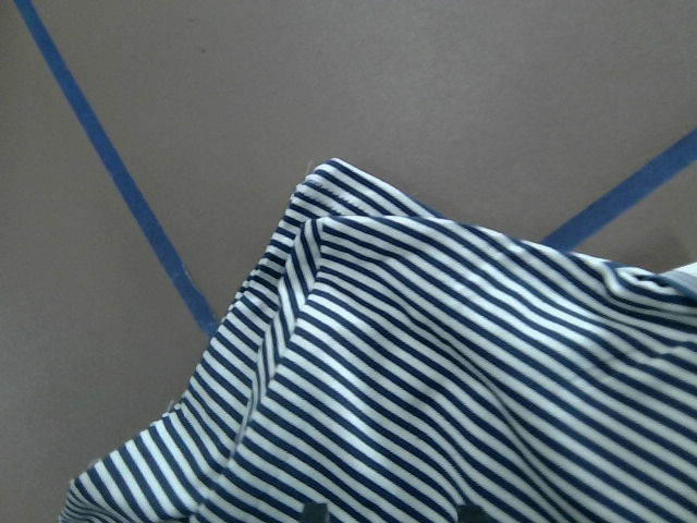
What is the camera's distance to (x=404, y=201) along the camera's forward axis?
214 mm

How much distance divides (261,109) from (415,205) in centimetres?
9.5

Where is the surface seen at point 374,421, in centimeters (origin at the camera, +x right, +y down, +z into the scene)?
(0.9, 6.3, 19.6)

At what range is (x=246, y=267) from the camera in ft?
0.773

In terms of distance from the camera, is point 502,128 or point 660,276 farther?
point 502,128

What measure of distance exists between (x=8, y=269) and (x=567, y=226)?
284mm

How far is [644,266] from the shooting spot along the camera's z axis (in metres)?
0.192

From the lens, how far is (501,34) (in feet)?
0.733

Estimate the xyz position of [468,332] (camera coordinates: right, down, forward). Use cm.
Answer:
(4.5, 2.8, 19.0)

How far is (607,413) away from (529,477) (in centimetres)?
3.5

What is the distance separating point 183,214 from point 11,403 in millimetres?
133

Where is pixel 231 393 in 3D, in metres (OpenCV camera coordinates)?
(-0.050, 0.057, 0.214)

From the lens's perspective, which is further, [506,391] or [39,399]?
[39,399]

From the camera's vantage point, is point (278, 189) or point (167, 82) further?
point (167, 82)

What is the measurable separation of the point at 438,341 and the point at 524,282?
4.0 centimetres

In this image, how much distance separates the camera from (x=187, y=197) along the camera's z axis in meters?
0.252

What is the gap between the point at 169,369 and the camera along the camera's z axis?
23.6cm

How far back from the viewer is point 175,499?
20.2cm

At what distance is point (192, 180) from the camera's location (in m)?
0.253

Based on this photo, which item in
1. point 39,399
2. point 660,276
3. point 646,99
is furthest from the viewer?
point 39,399

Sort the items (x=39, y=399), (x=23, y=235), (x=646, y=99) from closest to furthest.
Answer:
(x=646, y=99) < (x=39, y=399) < (x=23, y=235)

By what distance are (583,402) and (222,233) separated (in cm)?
17.0

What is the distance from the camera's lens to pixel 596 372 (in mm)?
179
